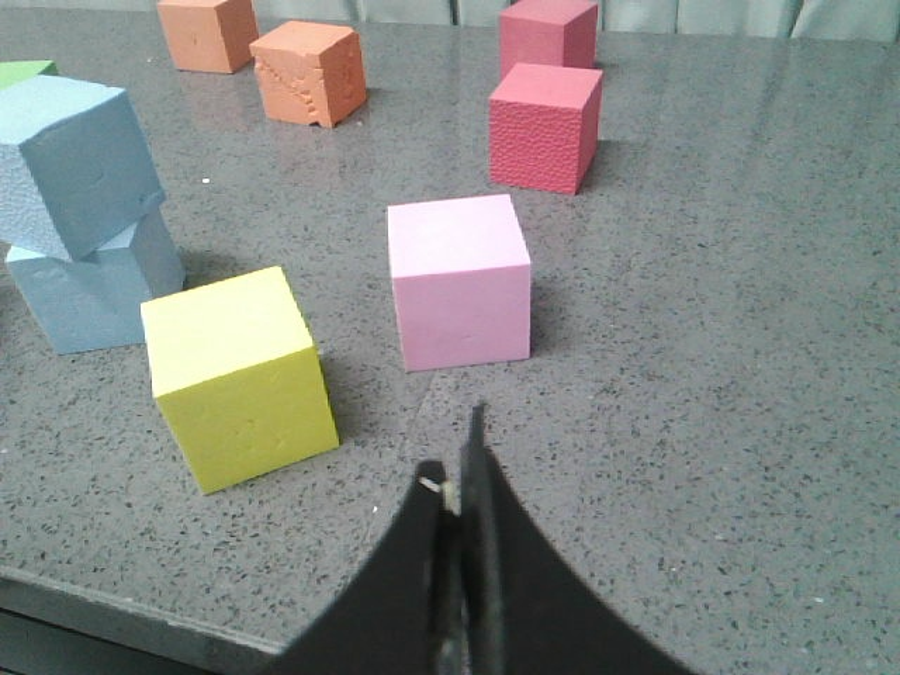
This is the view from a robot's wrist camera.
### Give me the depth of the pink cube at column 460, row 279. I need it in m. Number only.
0.305

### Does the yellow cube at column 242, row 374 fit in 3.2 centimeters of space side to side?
No.

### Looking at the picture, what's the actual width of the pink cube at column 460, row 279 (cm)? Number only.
6.1

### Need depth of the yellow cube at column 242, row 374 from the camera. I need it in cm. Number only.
26.3

